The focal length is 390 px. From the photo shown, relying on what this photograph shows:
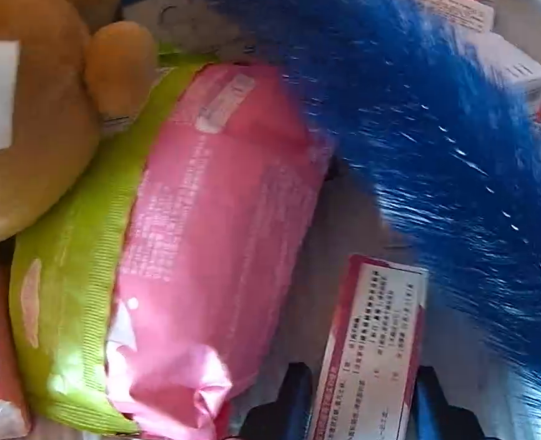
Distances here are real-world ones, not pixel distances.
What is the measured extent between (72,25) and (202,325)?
88mm

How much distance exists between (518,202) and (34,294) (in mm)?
148

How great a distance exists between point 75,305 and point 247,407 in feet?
0.205

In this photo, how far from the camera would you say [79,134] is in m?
0.096

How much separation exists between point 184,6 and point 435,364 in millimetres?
193

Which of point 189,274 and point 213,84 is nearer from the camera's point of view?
point 189,274

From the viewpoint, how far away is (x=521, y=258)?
8.5 centimetres

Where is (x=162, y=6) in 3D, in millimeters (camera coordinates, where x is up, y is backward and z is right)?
(107, -168, -60)

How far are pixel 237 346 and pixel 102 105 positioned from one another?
74 millimetres

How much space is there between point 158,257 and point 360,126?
0.066m

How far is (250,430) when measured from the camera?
84mm

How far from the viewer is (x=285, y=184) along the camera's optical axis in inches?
4.59

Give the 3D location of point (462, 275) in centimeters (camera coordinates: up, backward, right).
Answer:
(-1.5, -9.6, 5.3)

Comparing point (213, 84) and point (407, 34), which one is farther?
point (213, 84)

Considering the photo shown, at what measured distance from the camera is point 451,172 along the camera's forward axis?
0.304 ft

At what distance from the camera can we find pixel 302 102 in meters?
0.117

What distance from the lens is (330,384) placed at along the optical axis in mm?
98

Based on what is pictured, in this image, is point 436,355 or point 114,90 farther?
point 436,355

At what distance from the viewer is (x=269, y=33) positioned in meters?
0.115

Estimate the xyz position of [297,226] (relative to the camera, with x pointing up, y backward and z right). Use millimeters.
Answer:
(-2, -114, 8)

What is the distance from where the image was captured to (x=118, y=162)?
0.370 feet
